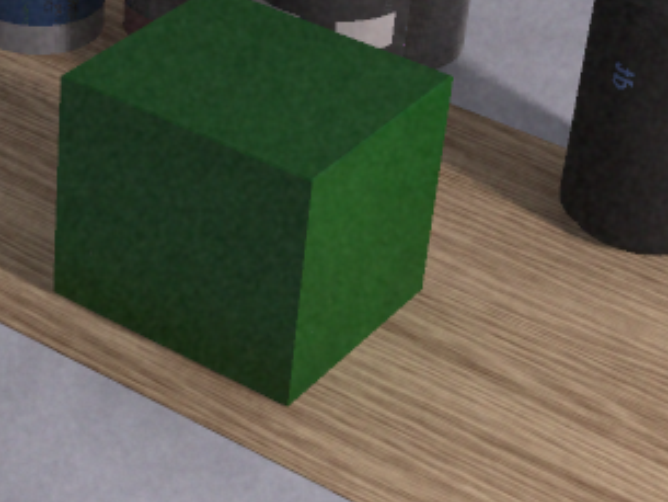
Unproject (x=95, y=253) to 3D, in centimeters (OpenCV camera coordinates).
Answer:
(-8.9, 0.1, 77.5)

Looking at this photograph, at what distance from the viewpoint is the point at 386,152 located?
2.442 feet

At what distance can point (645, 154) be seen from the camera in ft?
2.724

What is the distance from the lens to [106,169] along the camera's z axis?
0.752 meters

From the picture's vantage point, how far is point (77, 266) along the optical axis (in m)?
0.783

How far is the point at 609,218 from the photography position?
851 millimetres

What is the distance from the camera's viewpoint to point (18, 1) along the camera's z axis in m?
0.935

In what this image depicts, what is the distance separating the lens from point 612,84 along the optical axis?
82.5cm

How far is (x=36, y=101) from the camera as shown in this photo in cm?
91.5

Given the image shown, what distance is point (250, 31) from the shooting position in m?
0.784
